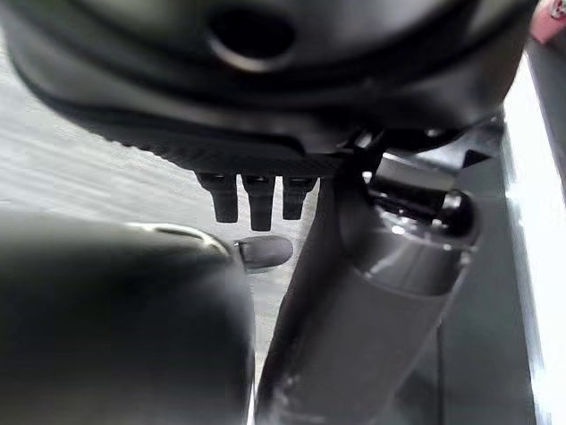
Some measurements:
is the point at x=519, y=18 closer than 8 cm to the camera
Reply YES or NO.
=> YES
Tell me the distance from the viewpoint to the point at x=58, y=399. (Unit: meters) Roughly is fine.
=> 0.10 m
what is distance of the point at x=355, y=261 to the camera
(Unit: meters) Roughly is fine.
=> 0.06 m
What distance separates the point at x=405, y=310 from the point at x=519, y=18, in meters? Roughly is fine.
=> 0.06 m
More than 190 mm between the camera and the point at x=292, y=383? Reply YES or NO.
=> NO
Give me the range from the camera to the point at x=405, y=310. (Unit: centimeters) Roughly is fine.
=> 6 cm
